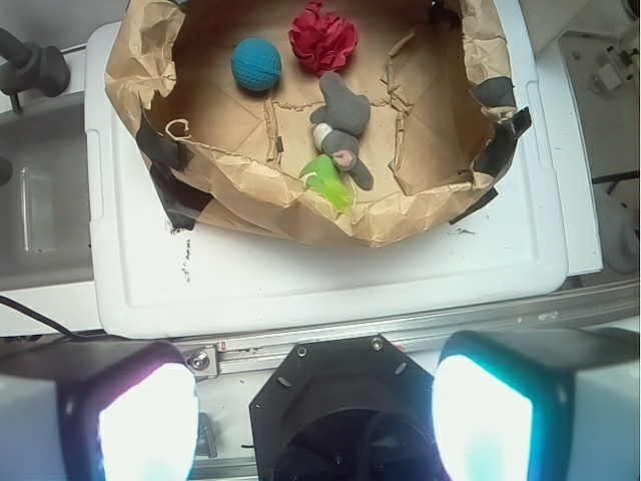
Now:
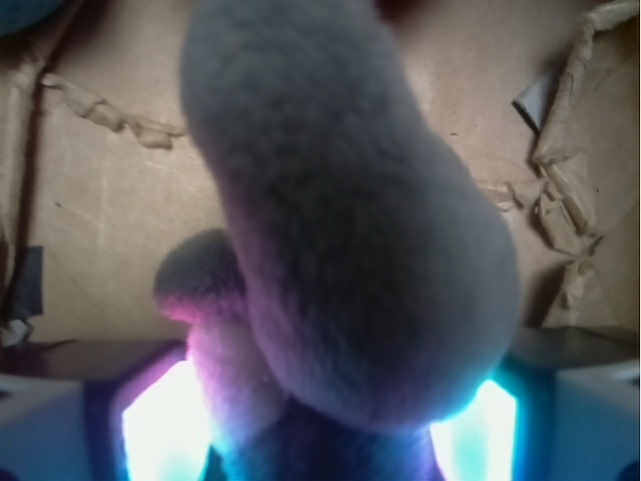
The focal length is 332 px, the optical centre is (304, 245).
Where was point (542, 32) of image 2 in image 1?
[383, 57]
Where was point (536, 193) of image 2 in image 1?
[390, 99]
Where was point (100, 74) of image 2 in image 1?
[280, 97]
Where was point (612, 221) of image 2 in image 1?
[415, 100]
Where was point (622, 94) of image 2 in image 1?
[412, 64]
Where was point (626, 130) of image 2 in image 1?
[415, 74]
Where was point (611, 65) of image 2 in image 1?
[407, 57]
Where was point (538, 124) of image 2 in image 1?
[386, 82]
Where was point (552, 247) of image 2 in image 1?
[398, 111]
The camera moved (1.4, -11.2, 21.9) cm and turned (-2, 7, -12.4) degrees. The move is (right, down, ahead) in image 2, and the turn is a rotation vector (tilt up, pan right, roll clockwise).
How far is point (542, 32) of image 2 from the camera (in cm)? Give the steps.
Match in image 1: (383, 57)
Lens distortion: too large to triangulate
Depth ≈ 7.3 cm
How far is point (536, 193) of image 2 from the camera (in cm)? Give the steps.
Match in image 1: (390, 99)
Lens distortion: too large to triangulate
Depth ≈ 7.4 cm
